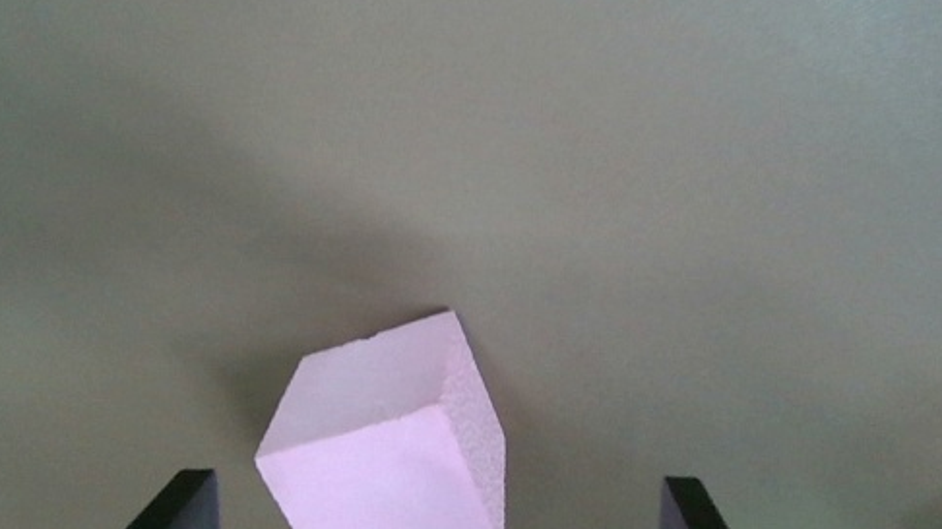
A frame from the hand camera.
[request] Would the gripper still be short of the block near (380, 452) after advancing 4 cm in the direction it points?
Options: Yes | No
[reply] Yes
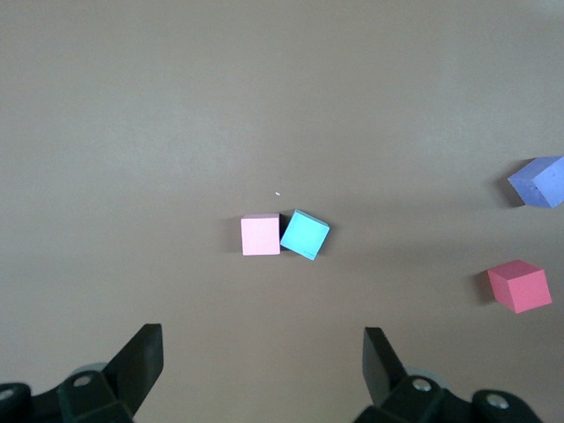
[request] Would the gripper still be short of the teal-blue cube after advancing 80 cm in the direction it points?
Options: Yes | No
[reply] No
